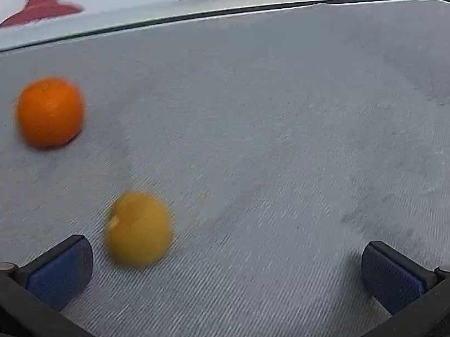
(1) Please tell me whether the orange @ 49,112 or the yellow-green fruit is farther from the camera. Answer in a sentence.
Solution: When the orange @ 49,112 and the yellow-green fruit are compared by camera distance, the farther is the orange.
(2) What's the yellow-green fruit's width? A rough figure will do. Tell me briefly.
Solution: The breadth of the yellow-green fruit is about 23 millimetres.
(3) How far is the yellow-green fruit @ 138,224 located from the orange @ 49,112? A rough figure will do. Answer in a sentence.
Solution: Between the yellow-green fruit @ 138,224 and the orange @ 49,112, the distance is 84 millimetres.
